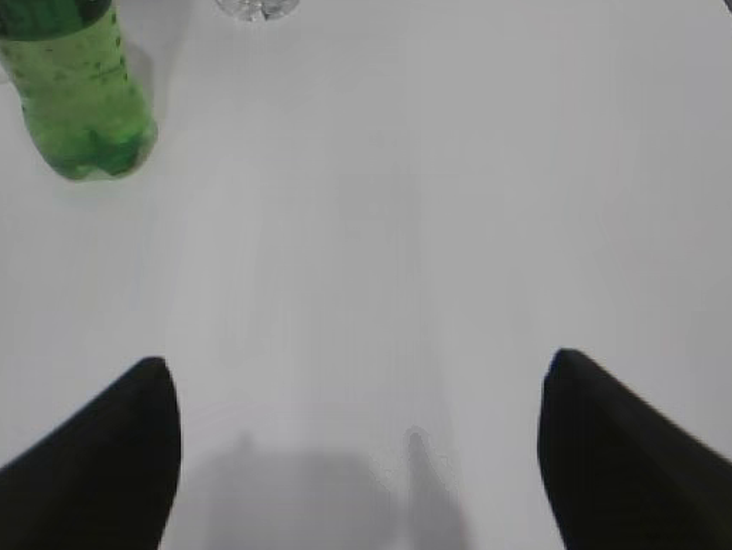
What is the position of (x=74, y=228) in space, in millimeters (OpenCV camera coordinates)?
(-137, -22, 329)

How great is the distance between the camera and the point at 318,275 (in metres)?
0.316

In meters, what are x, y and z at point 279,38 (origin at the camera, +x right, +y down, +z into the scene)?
(-0.052, -0.140, 0.412)

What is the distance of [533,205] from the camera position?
1.120 ft

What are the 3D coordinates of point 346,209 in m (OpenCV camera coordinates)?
(-0.009, -0.032, 0.338)

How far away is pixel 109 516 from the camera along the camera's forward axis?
92 mm

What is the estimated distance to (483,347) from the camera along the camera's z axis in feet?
0.973

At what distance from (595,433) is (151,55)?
0.372m

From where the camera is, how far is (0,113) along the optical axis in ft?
1.220

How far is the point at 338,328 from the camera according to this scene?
30.1 centimetres

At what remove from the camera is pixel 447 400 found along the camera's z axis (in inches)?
11.14

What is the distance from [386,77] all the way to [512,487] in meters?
0.237

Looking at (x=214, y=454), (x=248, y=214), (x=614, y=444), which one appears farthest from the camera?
(x=248, y=214)

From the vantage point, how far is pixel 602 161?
35.9 cm

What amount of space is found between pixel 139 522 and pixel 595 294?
0.828ft

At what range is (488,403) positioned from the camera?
0.926 feet

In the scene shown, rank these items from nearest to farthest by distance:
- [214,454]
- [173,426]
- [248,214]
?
[173,426], [214,454], [248,214]

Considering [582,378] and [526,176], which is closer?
[582,378]

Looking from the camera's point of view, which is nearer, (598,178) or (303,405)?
(303,405)

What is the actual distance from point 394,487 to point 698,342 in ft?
0.480

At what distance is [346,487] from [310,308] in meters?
0.080

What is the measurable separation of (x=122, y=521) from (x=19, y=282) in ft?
0.818

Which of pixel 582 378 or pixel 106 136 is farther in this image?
pixel 106 136
